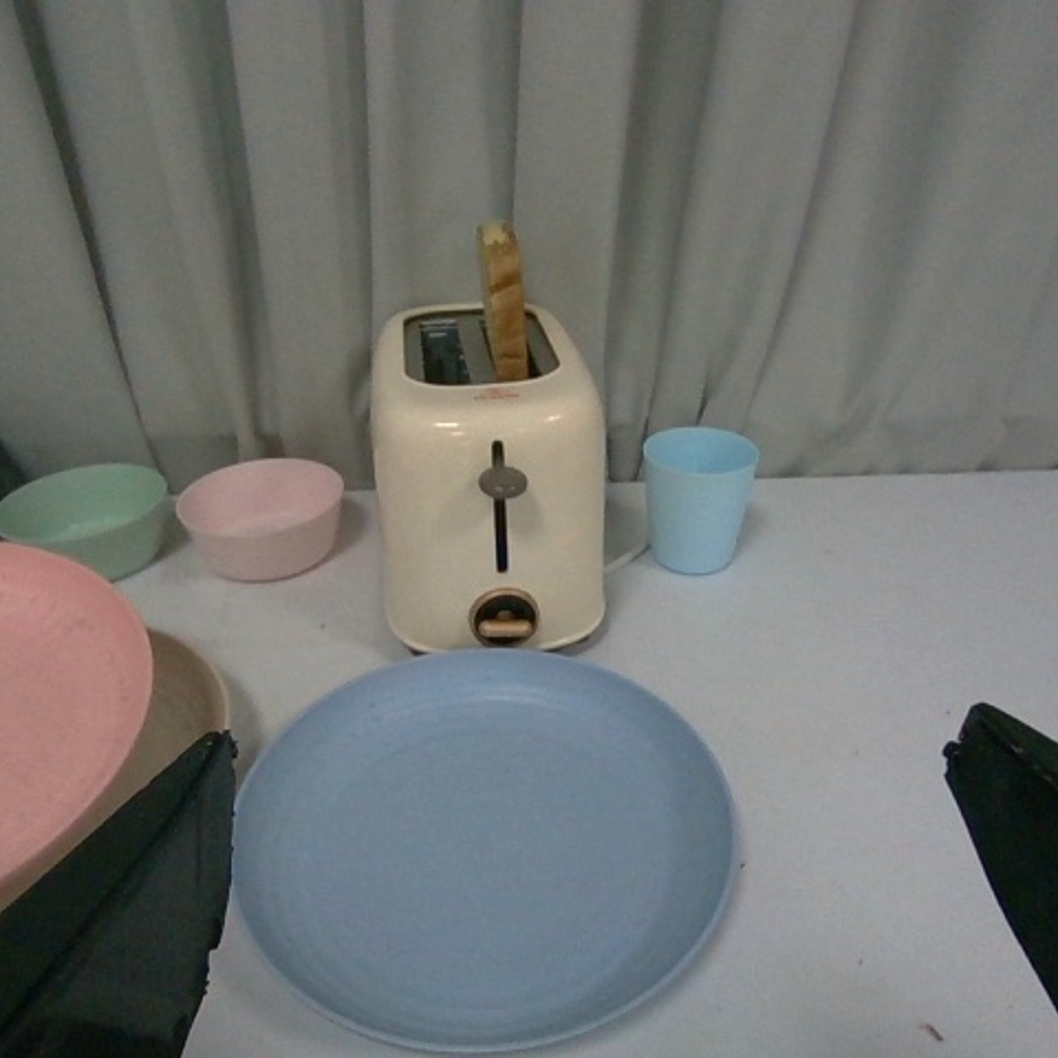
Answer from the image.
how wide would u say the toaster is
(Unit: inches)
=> It's about 5.0 inches across.
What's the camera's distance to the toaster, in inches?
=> About 17.7 inches from the camera.
